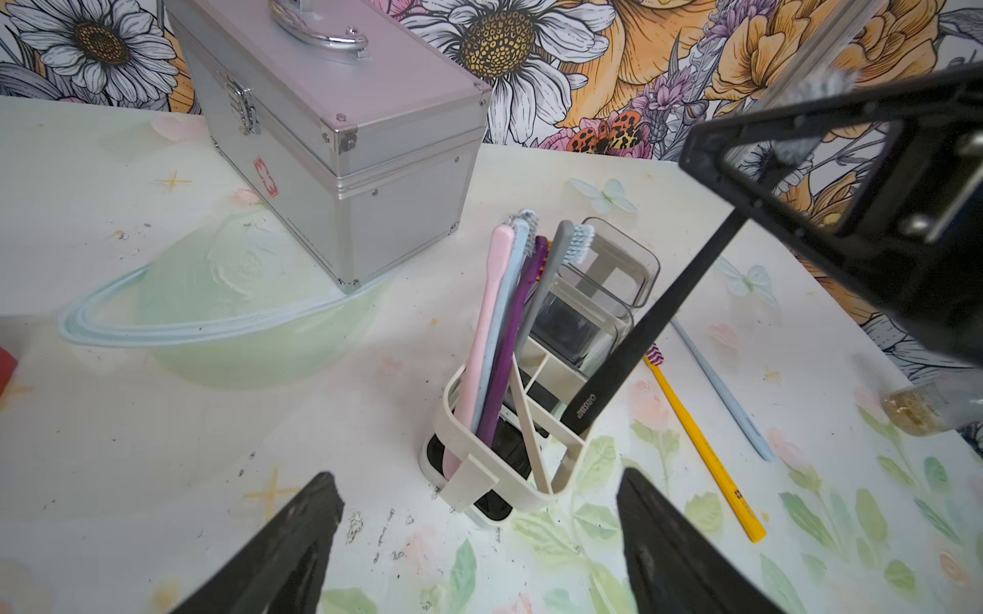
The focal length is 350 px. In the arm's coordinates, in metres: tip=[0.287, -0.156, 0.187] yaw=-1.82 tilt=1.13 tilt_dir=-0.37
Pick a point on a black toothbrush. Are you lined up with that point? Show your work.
Black toothbrush: pixel (595, 393)
Going straight down, the gripper lands at: (417, 543)
Offset right in the picture ≈ 0.074 m
Offset up in the picture ≈ 0.054 m
Picture right, in the arm's axes = (cos(yaw), sin(yaw)) = (cos(-1.82), sin(-1.82)) = (-0.247, -0.969)
Picture up, in the arm's axes = (-sin(yaw), cos(yaw)) = (0.969, -0.247)
Move = offset right × picture right + offset up × picture up = 0.074 × (-0.247, -0.969) + 0.054 × (0.969, -0.247) = (0.034, -0.085) m
New position = tip + move = (0.287, -0.156) + (0.034, -0.085) = (0.321, -0.241) m
Distance to move = √(0.034² + (-0.085)²) = 0.092 m
Lined up (within 0.02 m)? 0.092 ≥ 0.02, so no
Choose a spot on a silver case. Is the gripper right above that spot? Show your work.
Silver case: pixel (370, 177)
Going straight down, the gripper lands at: (417, 543)
Offset right in the picture ≈ -0.068 m
Offset up in the picture ≈ 0.205 m
Picture right, in the arm's axes = (cos(yaw), sin(yaw)) = (cos(-1.82), sin(-1.82)) = (-0.247, -0.969)
Picture up, in the arm's axes = (-sin(yaw), cos(yaw)) = (0.969, -0.247)
Move = offset right × picture right + offset up × picture up = -0.068 × (-0.247, -0.969) + 0.205 × (0.969, -0.247) = (0.215, 0.015) m
New position = tip + move = (0.287, -0.156) + (0.215, 0.015) = (0.502, -0.141) m
Distance to move = √(0.215² + 0.015²) = 0.216 m
Lined up (within 0.02 m)? 0.216 ≥ 0.02, so no
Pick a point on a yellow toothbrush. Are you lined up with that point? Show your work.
Yellow toothbrush: pixel (698, 433)
Going straight down, the gripper lands at: (417, 543)
Offset right in the picture ≈ 0.265 m
Offset up in the picture ≈ 0.086 m
Picture right, in the arm's axes = (cos(yaw), sin(yaw)) = (cos(-1.82), sin(-1.82)) = (-0.247, -0.969)
Picture up, in the arm's axes = (-sin(yaw), cos(yaw)) = (0.969, -0.247)
Move = offset right × picture right + offset up × picture up = 0.265 × (-0.247, -0.969) + 0.086 × (0.969, -0.247) = (0.018, -0.278) m
New position = tip + move = (0.287, -0.156) + (0.018, -0.278) = (0.305, -0.434) m
Distance to move = √(0.018² + (-0.278)²) = 0.279 m
Lined up (within 0.02 m)? 0.279 ≥ 0.02, so no
